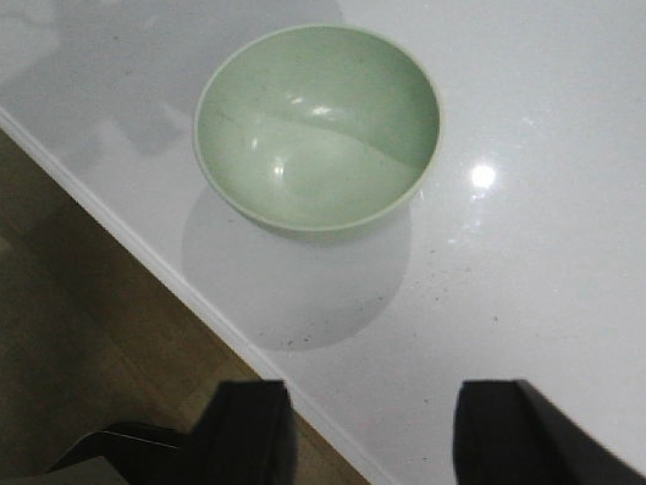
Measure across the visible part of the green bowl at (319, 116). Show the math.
True size ≈ 12.8 cm
Edges: (194, 128), (439, 128)
Size in pixels = 439 − 194 = 245 px
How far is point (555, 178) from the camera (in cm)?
38.2
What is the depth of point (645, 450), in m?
0.32
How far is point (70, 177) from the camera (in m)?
0.38
